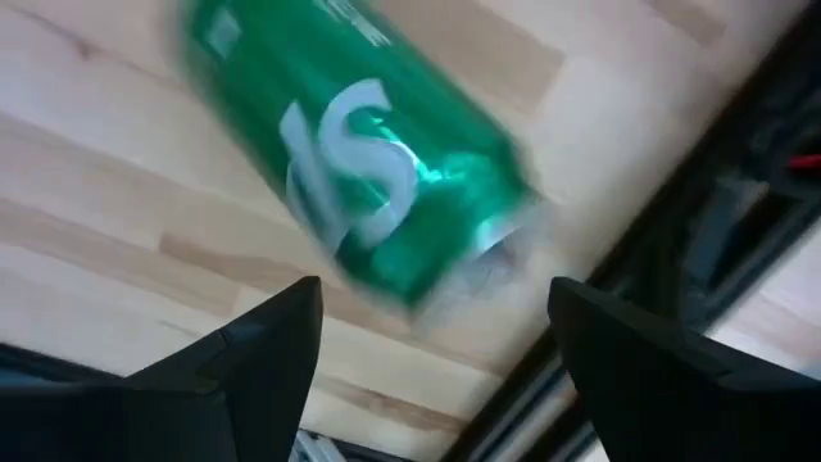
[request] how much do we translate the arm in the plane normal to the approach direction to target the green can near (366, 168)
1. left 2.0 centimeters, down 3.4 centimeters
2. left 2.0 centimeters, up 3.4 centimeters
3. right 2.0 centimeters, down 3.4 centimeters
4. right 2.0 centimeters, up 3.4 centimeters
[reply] 2
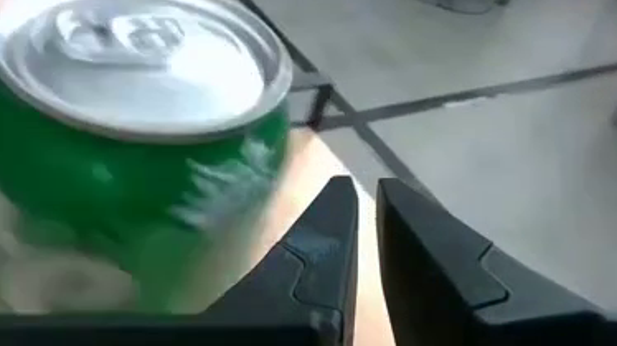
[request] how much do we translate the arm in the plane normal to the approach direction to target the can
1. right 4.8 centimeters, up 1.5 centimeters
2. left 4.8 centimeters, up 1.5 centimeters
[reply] 2
